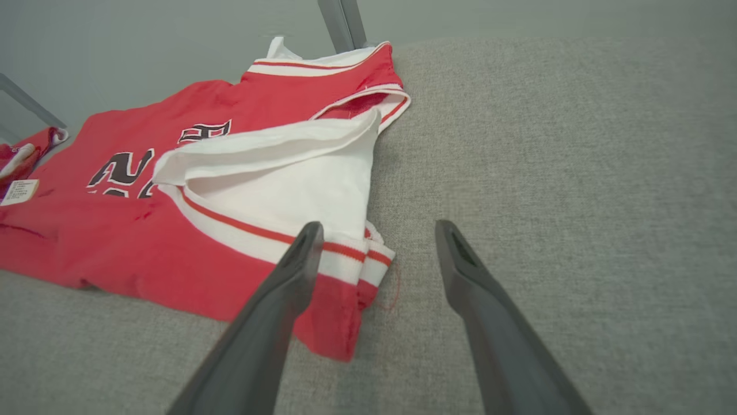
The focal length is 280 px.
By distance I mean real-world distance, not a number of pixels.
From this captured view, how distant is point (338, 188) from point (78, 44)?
35.69 inches

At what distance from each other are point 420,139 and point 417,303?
0.10 meters

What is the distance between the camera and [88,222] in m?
0.18

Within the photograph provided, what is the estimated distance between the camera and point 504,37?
22.8 cm

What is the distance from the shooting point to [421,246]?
129mm

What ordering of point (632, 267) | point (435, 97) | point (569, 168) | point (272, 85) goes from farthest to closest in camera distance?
point (272, 85), point (435, 97), point (569, 168), point (632, 267)

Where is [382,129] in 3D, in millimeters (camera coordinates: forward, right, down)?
(182, 9, -49)

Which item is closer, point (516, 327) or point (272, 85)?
point (516, 327)

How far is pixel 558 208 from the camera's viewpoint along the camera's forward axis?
0.410 feet

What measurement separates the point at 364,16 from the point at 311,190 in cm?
53.6

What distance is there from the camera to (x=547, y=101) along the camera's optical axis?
0.17 meters

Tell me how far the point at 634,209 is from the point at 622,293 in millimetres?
40

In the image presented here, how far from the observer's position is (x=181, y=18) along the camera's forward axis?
1.836ft

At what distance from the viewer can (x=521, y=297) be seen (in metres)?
0.11

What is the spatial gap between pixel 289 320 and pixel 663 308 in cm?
12.4

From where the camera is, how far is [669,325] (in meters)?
0.09

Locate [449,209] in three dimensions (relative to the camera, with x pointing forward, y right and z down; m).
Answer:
(0.137, 0.039, 0.002)

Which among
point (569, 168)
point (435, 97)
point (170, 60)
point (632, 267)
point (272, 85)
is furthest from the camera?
point (170, 60)

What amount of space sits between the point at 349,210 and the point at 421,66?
161 millimetres

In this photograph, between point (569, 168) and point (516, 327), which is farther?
point (569, 168)

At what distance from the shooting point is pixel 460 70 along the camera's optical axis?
210 millimetres

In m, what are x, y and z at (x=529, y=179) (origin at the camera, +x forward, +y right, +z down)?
(0.137, 0.077, -0.013)

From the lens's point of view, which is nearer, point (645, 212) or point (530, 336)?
point (530, 336)
